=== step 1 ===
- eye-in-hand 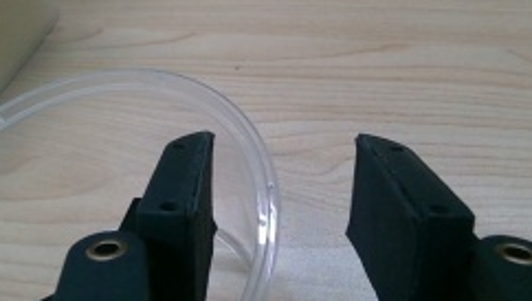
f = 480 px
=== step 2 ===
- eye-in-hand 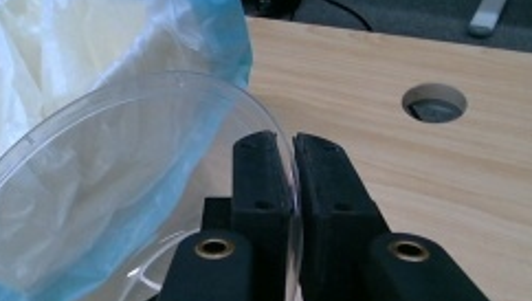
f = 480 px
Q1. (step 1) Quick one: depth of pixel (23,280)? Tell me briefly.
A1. Along the camera's viewing axis, pixel (23,280) is 0.190 meters out.

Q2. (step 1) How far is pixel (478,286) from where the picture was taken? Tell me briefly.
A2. Pixel (478,286) appears at a camera distance of 0.070 meters.

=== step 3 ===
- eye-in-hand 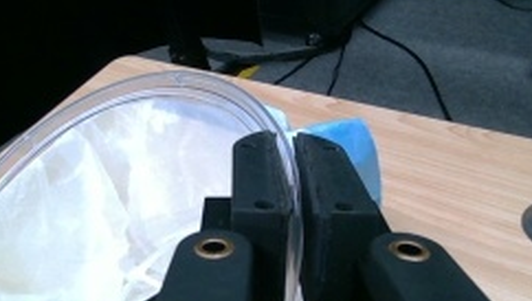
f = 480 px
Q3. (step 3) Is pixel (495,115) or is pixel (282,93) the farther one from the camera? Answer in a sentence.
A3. As for pixel (495,115) and pixel (282,93), the farther away is pixel (495,115).

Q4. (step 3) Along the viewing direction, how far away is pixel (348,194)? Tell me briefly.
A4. Pixel (348,194) has a depth from the camera of 0.086 meters.

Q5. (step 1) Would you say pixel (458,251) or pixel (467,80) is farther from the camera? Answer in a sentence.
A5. Out of pixel (458,251) and pixel (467,80), the one further from the camera is pixel (467,80).

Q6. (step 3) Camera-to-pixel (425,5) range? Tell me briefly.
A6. Pixel (425,5) is at a depth of 1.821 meters.

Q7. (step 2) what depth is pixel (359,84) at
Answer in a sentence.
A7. From where the picture was taken, pixel (359,84) is about 0.423 meters away.

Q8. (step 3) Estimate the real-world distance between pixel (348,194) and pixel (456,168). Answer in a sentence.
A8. The segment joining pixel (348,194) and pixel (456,168) has a length of 0.351 meters.

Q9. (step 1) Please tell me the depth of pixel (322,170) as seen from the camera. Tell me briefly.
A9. Pixel (322,170) sits 0.197 meters from the camera.

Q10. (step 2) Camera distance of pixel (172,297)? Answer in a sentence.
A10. From the look of it, pixel (172,297) is 0.060 meters from the camera.

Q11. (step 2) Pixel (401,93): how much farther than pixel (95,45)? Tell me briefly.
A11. The extra depth of pixel (401,93) over pixel (95,45) is 0.087 meters.

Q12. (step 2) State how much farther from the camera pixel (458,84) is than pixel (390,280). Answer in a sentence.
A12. The depth gap between pixel (390,280) and the farther pixel (458,84) is 0.337 meters.

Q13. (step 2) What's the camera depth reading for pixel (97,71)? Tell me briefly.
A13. From the lens, pixel (97,71) is about 0.325 meters away.

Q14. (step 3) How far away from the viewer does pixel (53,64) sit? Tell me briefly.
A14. The camera depth at pixel (53,64) is 1.182 meters.

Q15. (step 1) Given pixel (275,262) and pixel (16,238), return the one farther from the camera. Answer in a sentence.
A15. Measured from the camera, the farther of pixel (275,262) and pixel (16,238) is pixel (16,238).

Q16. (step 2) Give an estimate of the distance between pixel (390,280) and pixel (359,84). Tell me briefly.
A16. Straight-line distance, pixel (390,280) to pixel (359,84): 0.371 meters.

